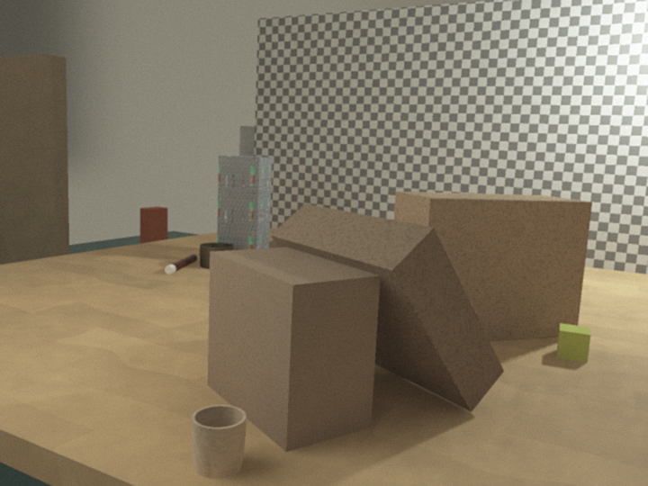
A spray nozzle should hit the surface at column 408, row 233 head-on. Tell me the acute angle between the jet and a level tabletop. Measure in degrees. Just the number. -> 53
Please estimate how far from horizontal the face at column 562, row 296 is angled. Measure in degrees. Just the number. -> 90
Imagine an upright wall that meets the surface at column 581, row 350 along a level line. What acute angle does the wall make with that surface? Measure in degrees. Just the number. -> 0
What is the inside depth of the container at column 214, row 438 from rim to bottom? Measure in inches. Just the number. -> 1.2
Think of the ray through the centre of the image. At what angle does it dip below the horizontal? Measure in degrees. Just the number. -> 9
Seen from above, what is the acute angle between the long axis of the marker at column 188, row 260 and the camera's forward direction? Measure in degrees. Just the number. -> 7
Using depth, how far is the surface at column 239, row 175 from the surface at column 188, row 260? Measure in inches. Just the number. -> 6.9
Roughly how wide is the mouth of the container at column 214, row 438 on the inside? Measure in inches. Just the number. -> 1.2
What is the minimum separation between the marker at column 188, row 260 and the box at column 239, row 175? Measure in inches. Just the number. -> 1.4
